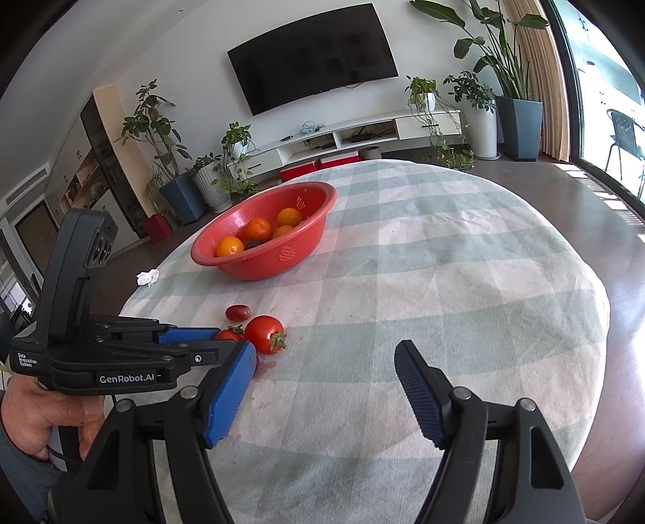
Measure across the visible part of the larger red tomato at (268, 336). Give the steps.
Physical size ≈ 3.4 cm
Opposite edges: (252, 318), (280, 349)
Apparent size = √((280 − 252)² + (349 − 318)²) = 42 px
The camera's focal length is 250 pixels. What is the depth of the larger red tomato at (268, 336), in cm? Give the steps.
Depth = focal length × physical size / apparent size = 250 × 3.4 / 42 = 20.2 cm
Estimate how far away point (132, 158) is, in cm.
211.8
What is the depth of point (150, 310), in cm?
31.7
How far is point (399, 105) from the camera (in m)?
1.691
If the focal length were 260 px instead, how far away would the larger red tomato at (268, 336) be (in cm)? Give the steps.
Depth = focal length × physical size / apparent size = 260 × 3.4 / 42 = 21.0 cm
